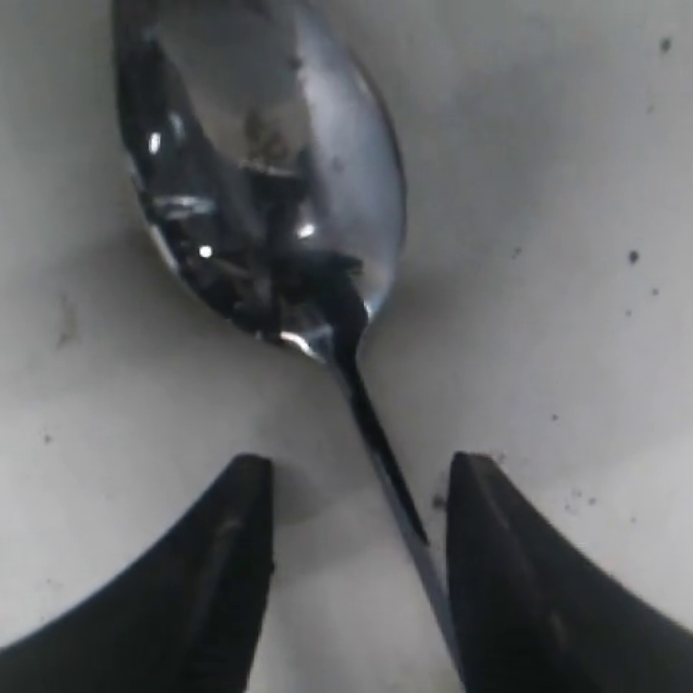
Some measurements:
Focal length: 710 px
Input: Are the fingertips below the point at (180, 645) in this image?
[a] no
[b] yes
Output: [a]
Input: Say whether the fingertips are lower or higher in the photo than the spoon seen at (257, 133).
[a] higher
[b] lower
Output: [b]
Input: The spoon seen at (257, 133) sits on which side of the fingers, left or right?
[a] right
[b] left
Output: [b]
